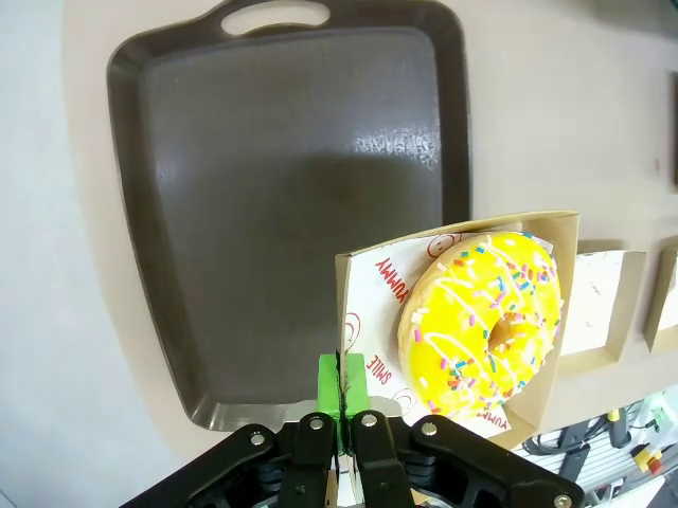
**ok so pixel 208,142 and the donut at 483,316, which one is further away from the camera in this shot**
pixel 208,142

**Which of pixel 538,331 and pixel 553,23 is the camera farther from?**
pixel 553,23

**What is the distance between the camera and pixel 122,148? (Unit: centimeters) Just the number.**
27.3

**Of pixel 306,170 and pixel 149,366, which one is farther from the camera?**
pixel 149,366

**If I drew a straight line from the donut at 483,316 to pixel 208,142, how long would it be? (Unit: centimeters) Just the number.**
25.3

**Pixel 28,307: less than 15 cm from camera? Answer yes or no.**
No

